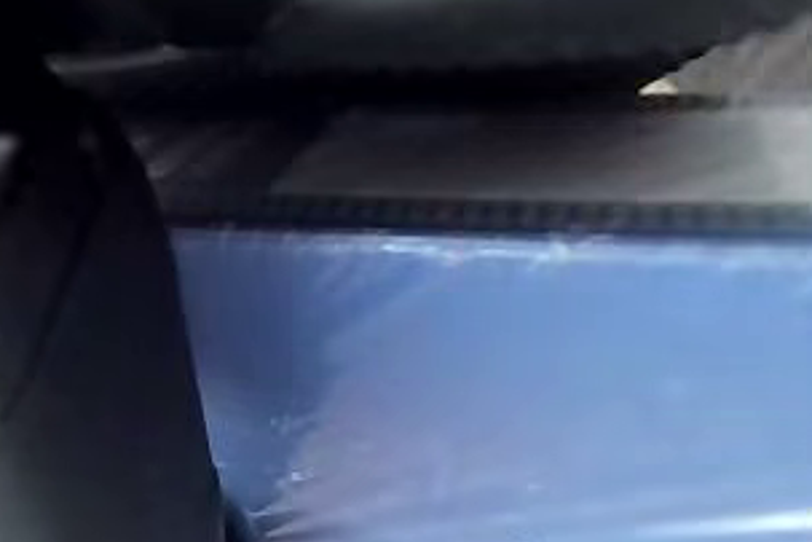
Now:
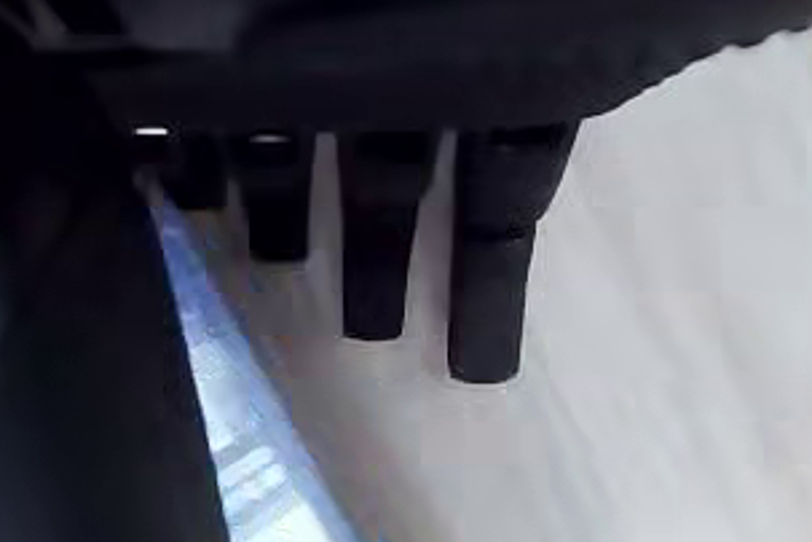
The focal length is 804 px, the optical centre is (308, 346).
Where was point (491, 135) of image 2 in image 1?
on the gripper
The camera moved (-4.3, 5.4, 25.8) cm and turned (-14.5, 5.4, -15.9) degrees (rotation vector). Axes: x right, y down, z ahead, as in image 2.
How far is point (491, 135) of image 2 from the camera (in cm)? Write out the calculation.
Same point in image 1: it moves with the camera, so can't triangulate
Depth by eye: about 9.9 cm
